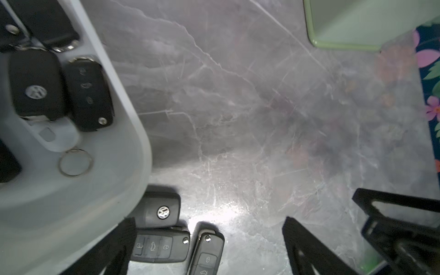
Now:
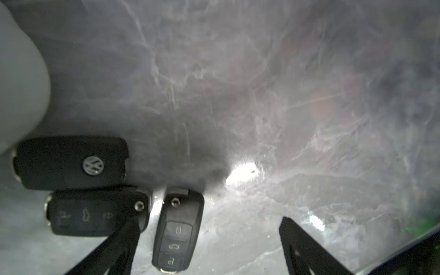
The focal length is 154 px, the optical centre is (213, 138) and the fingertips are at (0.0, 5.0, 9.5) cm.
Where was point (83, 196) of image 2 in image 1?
[153, 233]
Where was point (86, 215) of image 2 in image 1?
[153, 246]
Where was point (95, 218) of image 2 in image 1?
[158, 249]
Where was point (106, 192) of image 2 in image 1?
[166, 231]
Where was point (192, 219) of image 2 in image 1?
[217, 251]
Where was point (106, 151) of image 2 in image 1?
[171, 203]
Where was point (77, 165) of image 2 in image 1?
[154, 212]
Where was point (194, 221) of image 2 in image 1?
[218, 253]
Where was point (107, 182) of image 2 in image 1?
[169, 223]
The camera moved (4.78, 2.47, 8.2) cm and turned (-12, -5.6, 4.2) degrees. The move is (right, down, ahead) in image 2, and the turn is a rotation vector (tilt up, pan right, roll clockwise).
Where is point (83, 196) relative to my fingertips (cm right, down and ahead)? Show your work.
Match in image 1: (153, 233)
Lens distortion: small
With the camera's turn undone = (153, 233) rotated by (12, 5.6, -4.2) degrees = (180, 194)
Shift in x = 180 - 83 = 97 px
Pixels from centre = 180 - 213 = -33 px
Depth = (focal length * move right - pixels from centre * move ahead) / shift = (154 * 4.78 - (-33) * 8.2) / 97 = (736.12 - (-270.6)) / 97 = 1006.72 / 97 = 10.4 cm
Right of the camera ~ -8.7 cm
Down from the camera ~ 3.7 cm
Offset = (right, down, depth) - fingertips = (-8.7, 3.7, 10.4) - (0.0, 5.0, 9.5) = (-8.7, -1.3, 0.9) cm
Is that point where the fingertips would close? no
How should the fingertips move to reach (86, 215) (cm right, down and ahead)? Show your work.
Match in image 1: (153, 246)
Lens distortion: small
With the camera's turn undone = (153, 246) rotated by (12, 5.6, -4.2) degrees = (181, 204)
Shift in x = 181 - 86 = 95 px
Pixels from centre = 181 - 213 = -32 px
Depth = (focal length * move right - pixels from centre * move ahead) / shift = (154 * 4.78 - (-32) * 8.2) / 95 = (736.12 - (-262.4)) / 95 = 998.52 / 95 = 10.5 cm
Right of the camera ~ -8.6 cm
Down from the camera ~ 4.9 cm
Offset = (right, down, depth) - fingertips = (-8.6, 4.9, 10.5) - (0.0, 5.0, 9.5) = (-8.6, -0.1, 1.0) cm
Is that point where the fingertips would close? no
